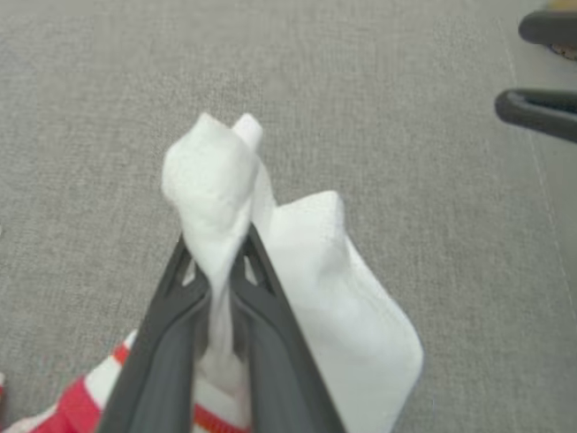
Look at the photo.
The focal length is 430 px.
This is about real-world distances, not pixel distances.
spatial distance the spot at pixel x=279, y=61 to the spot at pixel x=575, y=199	53.5 cm
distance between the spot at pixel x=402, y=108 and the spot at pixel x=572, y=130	10.7 cm
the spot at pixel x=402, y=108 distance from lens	22.9 cm
